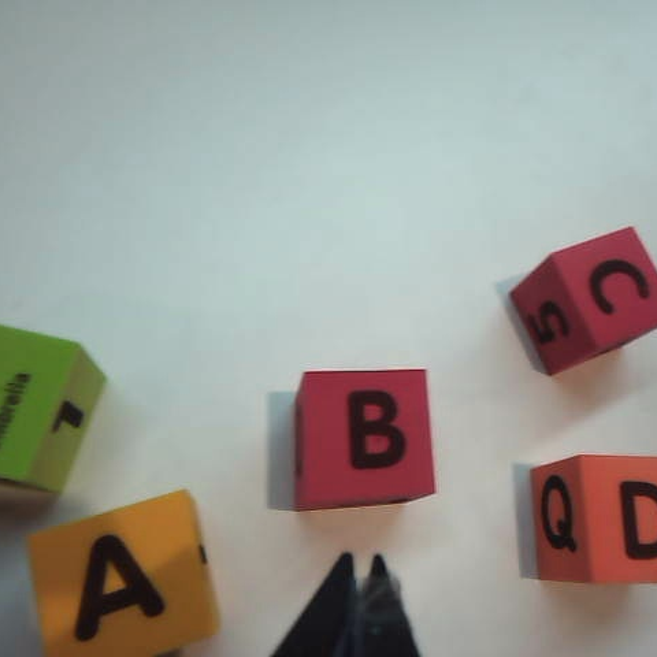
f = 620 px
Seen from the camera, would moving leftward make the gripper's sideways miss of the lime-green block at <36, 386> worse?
no
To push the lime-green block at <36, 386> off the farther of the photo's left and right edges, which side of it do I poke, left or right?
left
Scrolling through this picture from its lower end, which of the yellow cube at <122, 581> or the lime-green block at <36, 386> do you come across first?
the yellow cube
